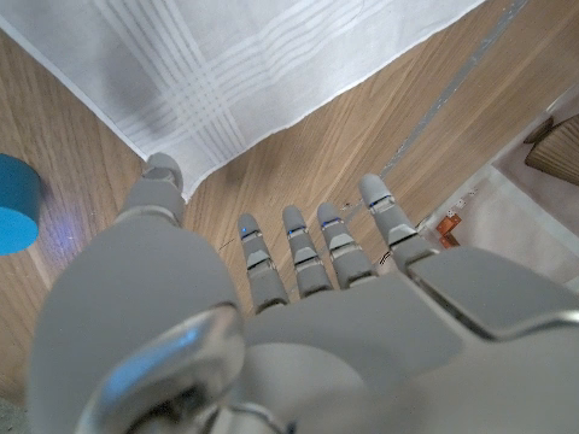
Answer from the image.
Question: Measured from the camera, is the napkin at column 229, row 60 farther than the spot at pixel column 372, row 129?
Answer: no

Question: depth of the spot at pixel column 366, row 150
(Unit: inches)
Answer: The spot at pixel column 366, row 150 sits about 12.0in away.

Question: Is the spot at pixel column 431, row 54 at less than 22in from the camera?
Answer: yes

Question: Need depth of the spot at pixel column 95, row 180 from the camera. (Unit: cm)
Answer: 17.4cm or so.

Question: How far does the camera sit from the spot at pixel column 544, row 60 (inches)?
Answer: Around 12.8in.

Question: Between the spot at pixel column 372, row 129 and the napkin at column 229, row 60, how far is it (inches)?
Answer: Around 6.6in, point to point.

